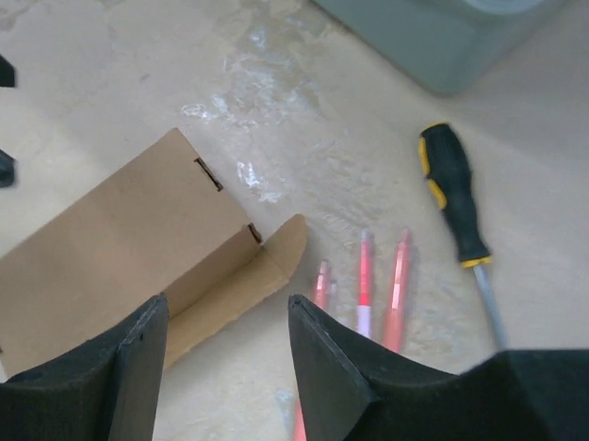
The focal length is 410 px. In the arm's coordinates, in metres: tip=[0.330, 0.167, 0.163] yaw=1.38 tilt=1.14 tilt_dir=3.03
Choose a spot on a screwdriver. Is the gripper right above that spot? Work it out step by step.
Screwdriver: at (444, 157)
Spot straight below the gripper: (269, 324)
Offset right in the picture ~ 0.124 m
Offset up in the picture ~ 0.105 m
Picture right, in the arm's axes = (cos(yaw), sin(yaw)) = (cos(1.38), sin(1.38)) = (0.190, 0.982)
Picture up, in the arm's axes = (-sin(yaw), cos(yaw)) = (-0.982, 0.190)
Move = offset right * picture right + offset up * picture up = 0.124 * (0.190, 0.982) + 0.105 * (-0.982, 0.190) = (-0.080, 0.142) m
Target = tip + move = (0.330, 0.167) + (-0.080, 0.142) = (0.250, 0.309) m
Length of the move = sqrt((-0.080)**2 + 0.142**2) = 0.163 m
Lined up (within 0.02 m)? 0.163 >= 0.02, so no
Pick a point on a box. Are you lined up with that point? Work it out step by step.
Box: at (155, 236)
Spot straight below the gripper: (269, 324)
Offset right in the picture ~ -0.067 m
Offset up in the picture ~ 0.053 m
Picture right, in the arm's axes = (cos(yaw), sin(yaw)) = (cos(1.38), sin(1.38)) = (0.190, 0.982)
Picture up, in the arm's axes = (-sin(yaw), cos(yaw)) = (-0.982, 0.190)
Move = offset right * picture right + offset up * picture up = -0.067 * (0.190, 0.982) + 0.053 * (-0.982, 0.190) = (-0.065, -0.056) m
Target = tip + move = (0.330, 0.167) + (-0.065, -0.056) = (0.265, 0.111) m
Length of the move = sqrt((-0.065)**2 + (-0.056)**2) = 0.086 m
Lined up (within 0.02 m)? 0.086 >= 0.02, so no
